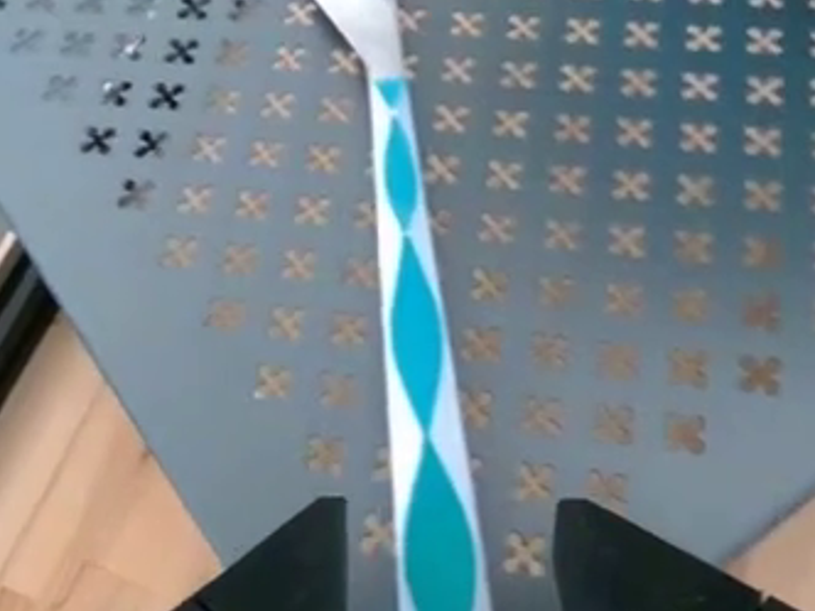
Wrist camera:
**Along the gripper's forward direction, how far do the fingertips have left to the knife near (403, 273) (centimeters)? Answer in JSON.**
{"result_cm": 3.3}

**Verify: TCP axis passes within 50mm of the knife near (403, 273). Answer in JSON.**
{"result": true}

